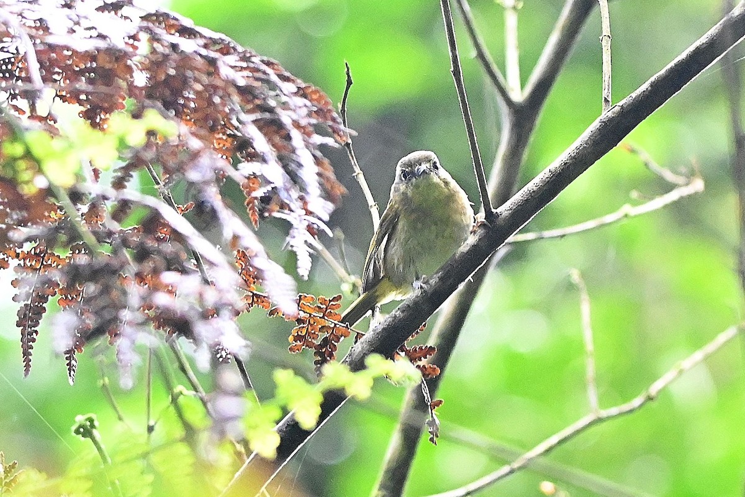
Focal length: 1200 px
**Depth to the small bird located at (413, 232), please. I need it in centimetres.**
The small bird located at (413, 232) lies at roughly 62.7 centimetres from the camera.

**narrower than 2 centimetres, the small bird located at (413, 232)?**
no

